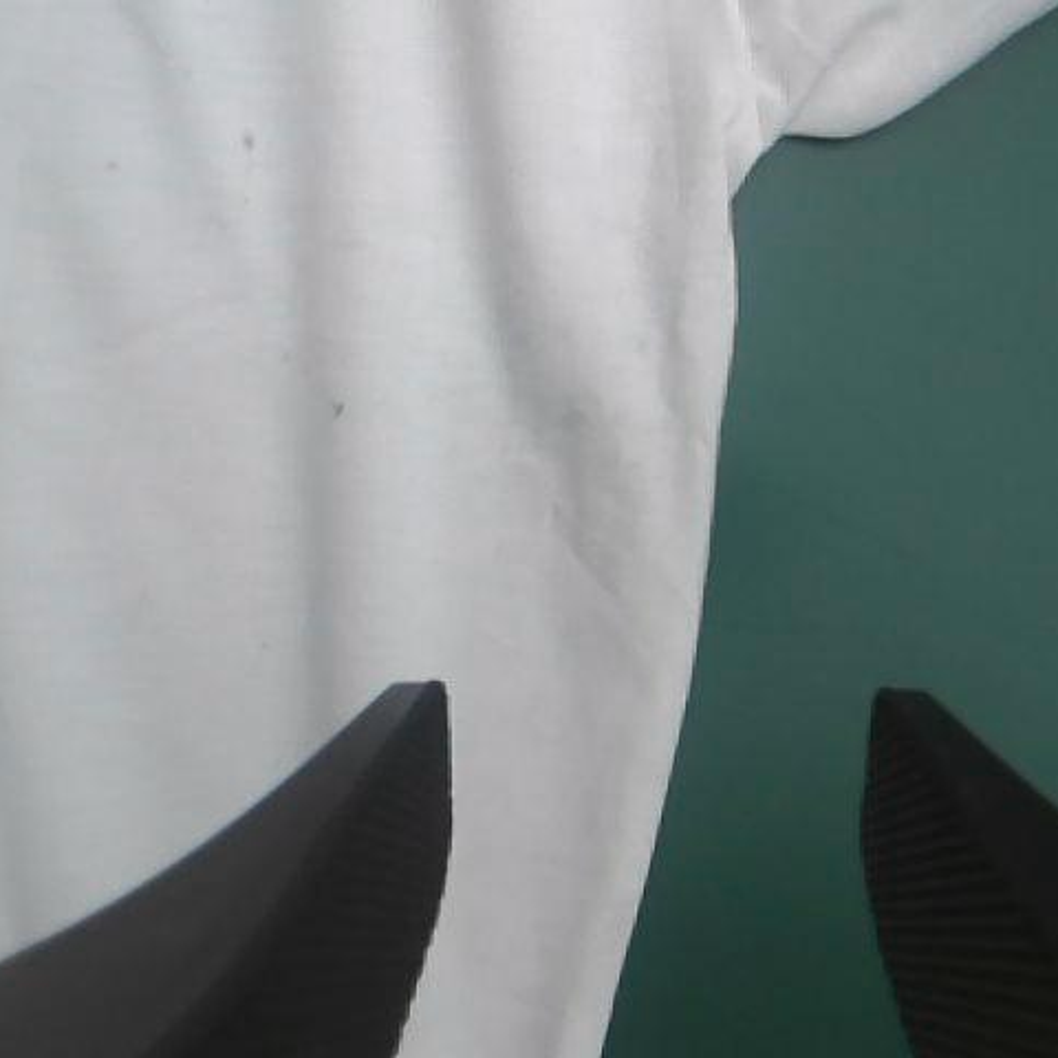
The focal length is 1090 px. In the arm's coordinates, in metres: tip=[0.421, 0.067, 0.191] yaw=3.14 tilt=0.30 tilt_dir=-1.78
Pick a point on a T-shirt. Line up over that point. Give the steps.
T-shirt: at (338, 296)
Where the gripper would land: (620, 595)
Gap right in the image ≈ -0.056 m
Gap up in the image ≈ 0.060 m
Image right, in the arm's axes = (cos(yaw), sin(yaw)) = (cos(3.14), sin(3.14)) = (-1.000, 0.002)
Image up, in the arm's axes = (-sin(yaw), cos(yaw)) = (-0.002, -1.000)
Move = gap right * image right + gap up * image up = -0.056 * (-1.000, 0.002) + 0.060 * (-0.002, -1.000) = (0.056, -0.060) m
Goal = tip + move = (0.421, 0.067) + (0.056, -0.060) = (0.477, 0.007) m
Length of the move = sqrt(0.056^2 + (-0.060)^2) = 0.082 m
Already lined up (within 0.02 m)? 0.082 >= 0.02, so no
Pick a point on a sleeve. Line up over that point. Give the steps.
Sleeve: at (838, 65)
Where the gripper would land: (620, 595)
Gap right in the image ≈ 0.043 m
Gap up in the image ≈ 0.110 m
Image right, in the arm's axes = (cos(yaw), sin(yaw)) = (cos(3.14), sin(3.14)) = (-1.000, 0.002)
Image up, in the arm's axes = (-sin(yaw), cos(yaw)) = (-0.002, -1.000)
Move = gap right * image right + gap up * image up = 0.043 * (-1.000, 0.002) + 0.110 * (-0.002, -1.000) = (-0.043, -0.110) m
Goal = tip + move = (0.421, 0.067) + (-0.043, -0.110) = (0.378, -0.043) m
Length of the move = sqrt((-0.043)^2 + (-0.110)^2) = 0.118 m
Already lined up (within 0.02 m)? 0.118 >= 0.02, so no
